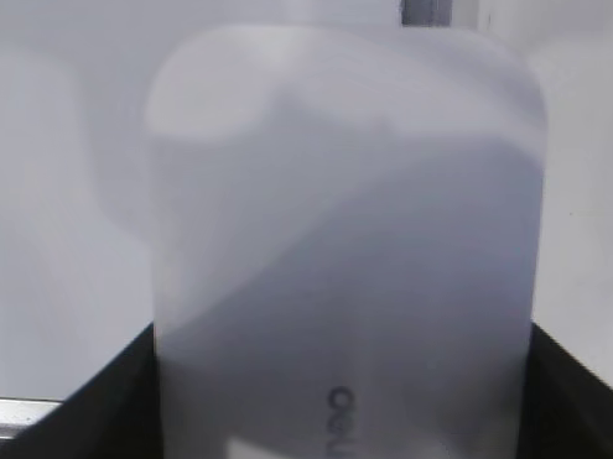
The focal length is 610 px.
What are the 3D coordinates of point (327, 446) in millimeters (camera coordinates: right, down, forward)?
(4, 40, 112)

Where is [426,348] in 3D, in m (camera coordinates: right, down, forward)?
(0.021, 0.021, 0.107)

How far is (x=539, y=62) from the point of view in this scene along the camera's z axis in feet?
0.773

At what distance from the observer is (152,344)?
0.341 feet

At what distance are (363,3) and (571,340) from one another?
6.30 inches

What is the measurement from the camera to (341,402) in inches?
4.33

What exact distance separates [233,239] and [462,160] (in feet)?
0.137

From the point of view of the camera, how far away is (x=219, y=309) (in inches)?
4.26

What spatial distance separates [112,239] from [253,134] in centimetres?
16.5

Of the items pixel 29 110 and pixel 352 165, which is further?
pixel 29 110

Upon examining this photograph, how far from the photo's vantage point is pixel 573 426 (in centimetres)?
7.9

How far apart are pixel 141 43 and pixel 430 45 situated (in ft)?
0.566

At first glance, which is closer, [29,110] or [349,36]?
[349,36]

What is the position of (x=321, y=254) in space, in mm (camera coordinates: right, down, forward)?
(3, 4, 105)

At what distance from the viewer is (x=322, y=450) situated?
112 millimetres

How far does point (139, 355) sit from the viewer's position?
0.100 meters

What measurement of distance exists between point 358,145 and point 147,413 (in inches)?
2.12

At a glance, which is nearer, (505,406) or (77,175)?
(505,406)

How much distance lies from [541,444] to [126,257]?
196mm

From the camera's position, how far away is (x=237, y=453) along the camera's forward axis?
11.4cm

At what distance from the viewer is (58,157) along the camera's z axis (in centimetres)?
25.1
